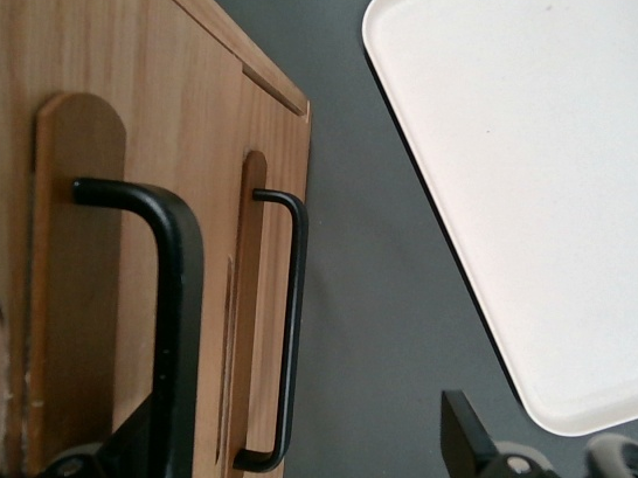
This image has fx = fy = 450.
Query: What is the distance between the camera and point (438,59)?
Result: 35.2 centimetres
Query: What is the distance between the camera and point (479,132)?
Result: 34.9 centimetres
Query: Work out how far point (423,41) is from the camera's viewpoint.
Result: 35.3 centimetres
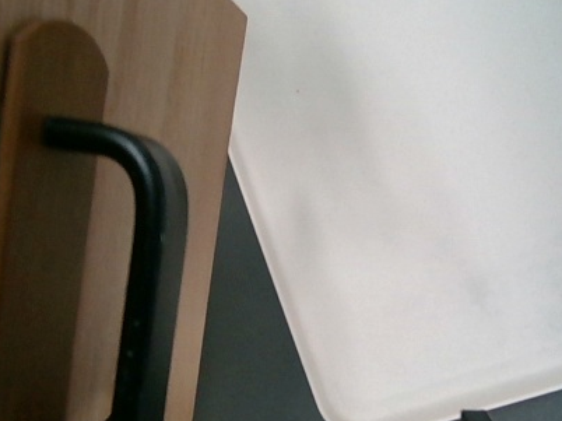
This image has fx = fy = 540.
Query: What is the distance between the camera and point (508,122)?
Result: 33.8 centimetres
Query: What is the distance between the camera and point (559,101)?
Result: 32.9 centimetres
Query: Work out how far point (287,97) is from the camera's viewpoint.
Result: 38.4 centimetres
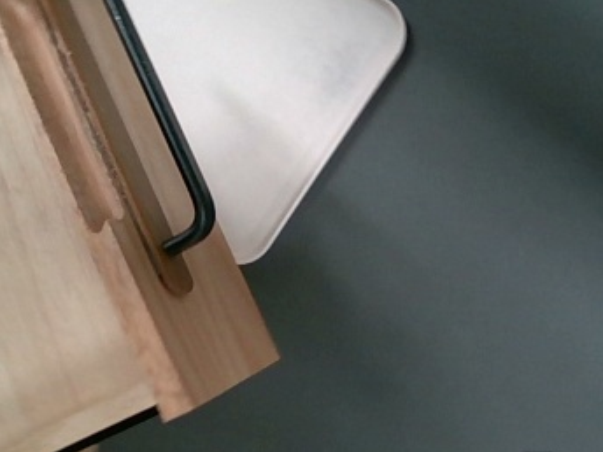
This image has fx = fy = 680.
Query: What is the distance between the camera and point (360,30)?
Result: 58.3 centimetres
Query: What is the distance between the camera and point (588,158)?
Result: 53.6 centimetres
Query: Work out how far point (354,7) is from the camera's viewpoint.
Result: 58.4 centimetres
